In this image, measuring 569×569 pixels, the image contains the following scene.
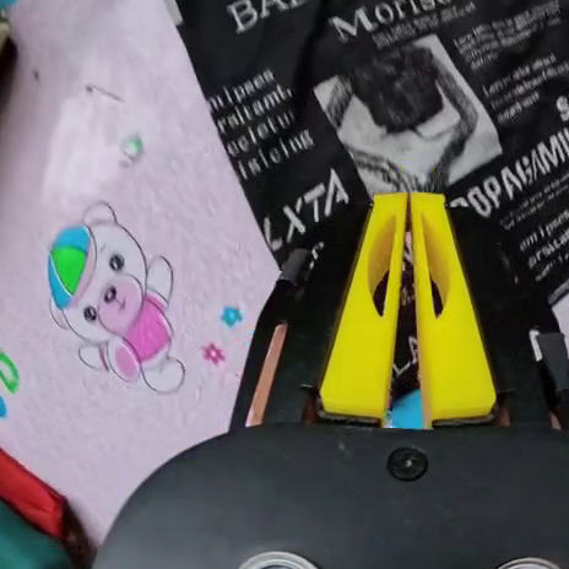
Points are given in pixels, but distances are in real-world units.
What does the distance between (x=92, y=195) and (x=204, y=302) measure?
0.125 meters

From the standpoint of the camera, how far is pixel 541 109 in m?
0.195

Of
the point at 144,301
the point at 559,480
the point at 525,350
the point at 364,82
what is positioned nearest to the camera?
the point at 559,480

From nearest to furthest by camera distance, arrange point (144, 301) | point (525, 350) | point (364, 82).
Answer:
point (525, 350), point (364, 82), point (144, 301)

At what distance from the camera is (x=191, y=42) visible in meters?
0.223

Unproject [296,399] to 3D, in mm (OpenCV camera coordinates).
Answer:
(1, 24, 72)

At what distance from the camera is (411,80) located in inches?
8.15

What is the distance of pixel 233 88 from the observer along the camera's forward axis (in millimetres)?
227

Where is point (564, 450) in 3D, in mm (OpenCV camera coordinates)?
(43, 32, 43)

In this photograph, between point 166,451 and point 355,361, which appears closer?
point 355,361

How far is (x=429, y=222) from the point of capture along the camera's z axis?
0.100 meters

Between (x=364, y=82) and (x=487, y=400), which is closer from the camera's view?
(x=487, y=400)

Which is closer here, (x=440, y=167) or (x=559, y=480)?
(x=559, y=480)

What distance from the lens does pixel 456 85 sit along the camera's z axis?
0.664 feet

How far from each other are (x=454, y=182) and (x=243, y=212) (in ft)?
0.507

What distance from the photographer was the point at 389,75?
209 mm

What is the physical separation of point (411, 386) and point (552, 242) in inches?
6.34

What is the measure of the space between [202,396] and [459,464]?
0.258 metres

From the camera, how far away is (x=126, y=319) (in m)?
0.280

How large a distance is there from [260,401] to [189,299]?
204 millimetres

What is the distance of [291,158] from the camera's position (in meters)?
0.232

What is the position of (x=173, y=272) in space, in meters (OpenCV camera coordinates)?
(-0.084, -0.006, 0.264)

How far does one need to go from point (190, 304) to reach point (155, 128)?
0.133 meters
